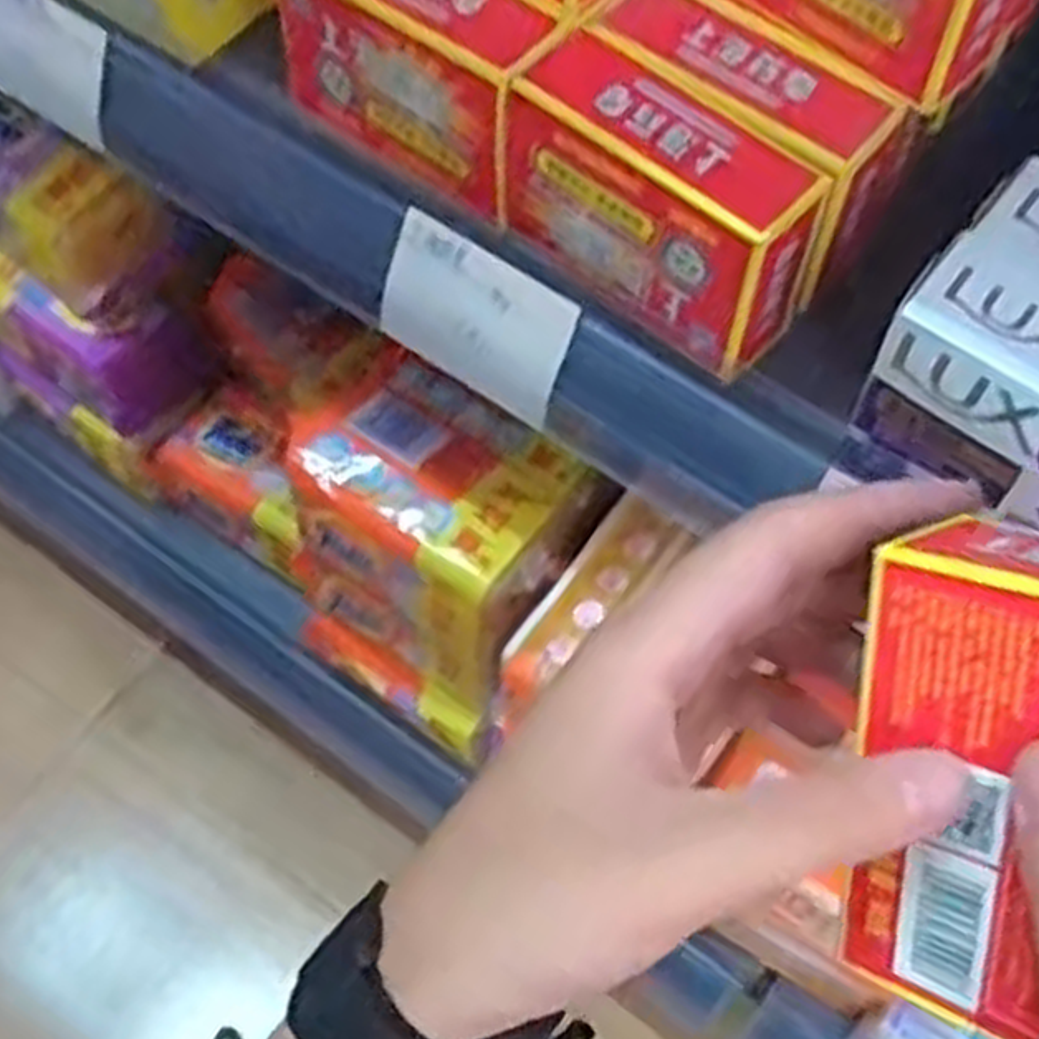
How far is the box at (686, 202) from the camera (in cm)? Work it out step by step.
Edges: (504, 110), (803, 301)
True span ≈ 10.4 cm
Span in pixels = √((803 - 504)² + (301 - 110)²) = 355 px
Focal length ≈ 1260 px
Depth = focal length · true span / span in pixels = 1260 · 10.4 / 355 = 36.9 cm
